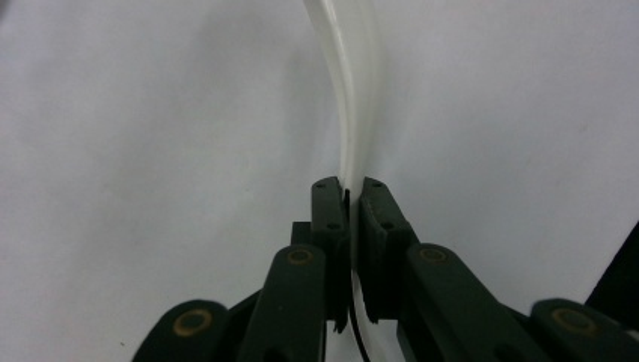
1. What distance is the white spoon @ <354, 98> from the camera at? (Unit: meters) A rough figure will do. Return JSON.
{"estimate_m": 0.10}
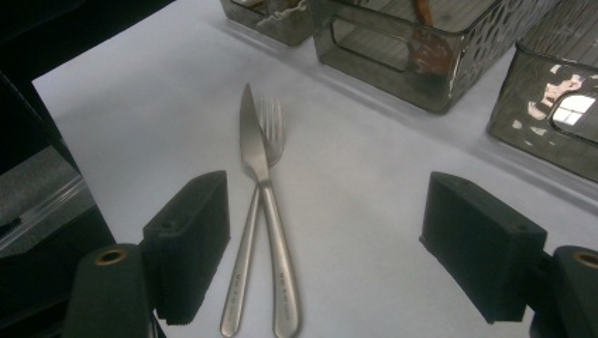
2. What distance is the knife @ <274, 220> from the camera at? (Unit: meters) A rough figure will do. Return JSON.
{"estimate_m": 0.23}
